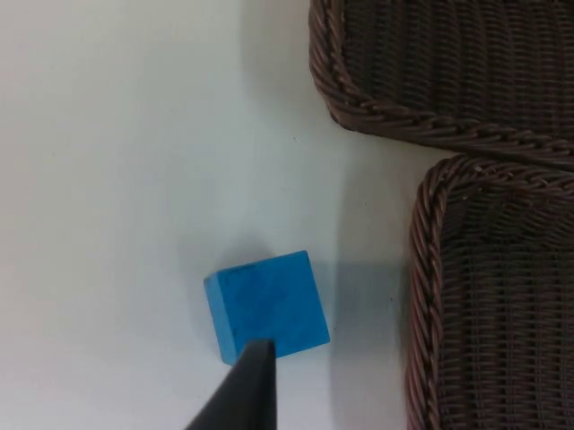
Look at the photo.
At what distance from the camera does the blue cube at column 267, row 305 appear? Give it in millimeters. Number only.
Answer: 275
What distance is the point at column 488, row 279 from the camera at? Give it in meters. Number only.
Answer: 0.356
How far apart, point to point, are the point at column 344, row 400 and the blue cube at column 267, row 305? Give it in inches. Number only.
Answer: 3.7
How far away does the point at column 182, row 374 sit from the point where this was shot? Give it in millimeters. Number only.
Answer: 302
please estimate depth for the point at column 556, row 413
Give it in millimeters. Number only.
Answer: 106
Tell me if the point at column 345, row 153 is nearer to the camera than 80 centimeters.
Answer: Yes
